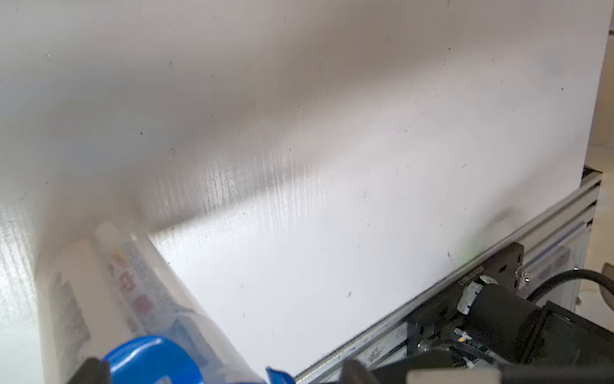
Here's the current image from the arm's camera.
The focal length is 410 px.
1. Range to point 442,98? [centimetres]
About 38 cm.
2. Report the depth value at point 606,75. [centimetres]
About 62 cm.
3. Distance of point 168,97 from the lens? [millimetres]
About 217 mm.
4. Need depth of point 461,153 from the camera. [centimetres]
About 43 cm.
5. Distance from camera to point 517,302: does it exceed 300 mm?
Yes.
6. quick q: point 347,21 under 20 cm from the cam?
No.
